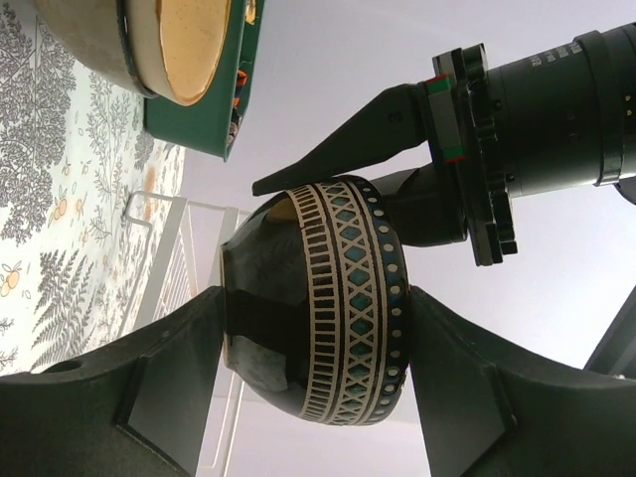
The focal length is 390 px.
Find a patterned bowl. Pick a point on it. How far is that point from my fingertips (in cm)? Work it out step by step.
Where the fingertips would meet: pixel (314, 293), depth ≈ 14.9 cm
Patterned bowl: pixel (316, 283), depth ≈ 13.2 cm
Forward = object depth − fingertip depth = 13.2 − 14.9 = -1.7 cm
Right of the fingertips ≈ 0.1 cm
Down from the fingertips ≈ -0.5 cm
Total distance = √(forward² + right² + down²) = √((-1.7)² + 0.1² + (-0.5)²) = 1.8 cm
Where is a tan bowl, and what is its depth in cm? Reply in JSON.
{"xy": [177, 35], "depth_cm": 22.4}
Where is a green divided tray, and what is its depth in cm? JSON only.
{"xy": [197, 126], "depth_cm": 38.4}
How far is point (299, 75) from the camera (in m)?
0.62
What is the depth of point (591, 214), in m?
0.72
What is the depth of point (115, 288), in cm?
40.5
